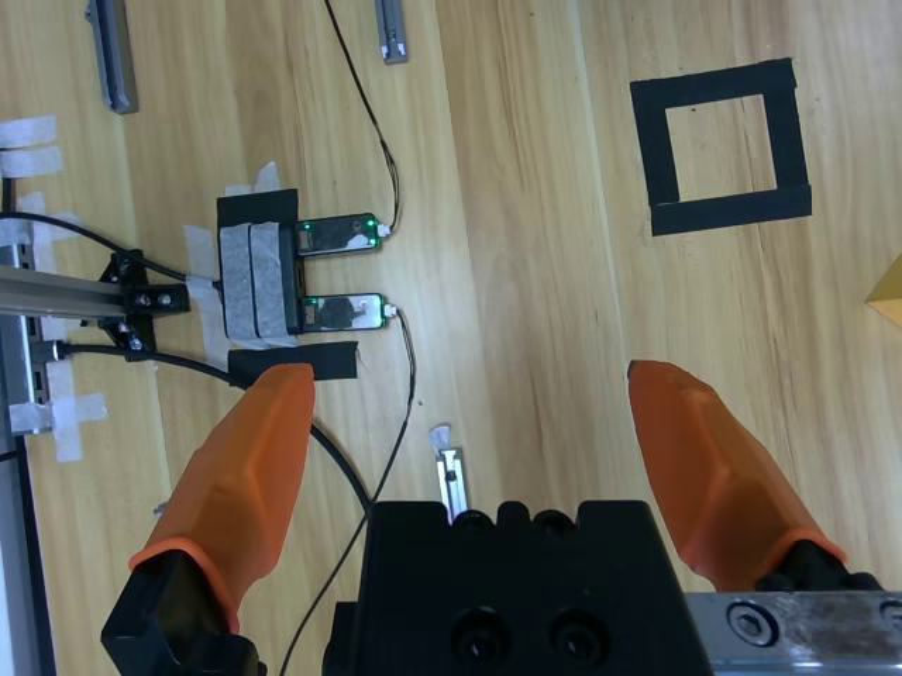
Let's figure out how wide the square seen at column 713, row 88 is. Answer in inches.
4.1
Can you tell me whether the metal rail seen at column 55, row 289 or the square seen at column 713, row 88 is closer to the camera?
metal rail
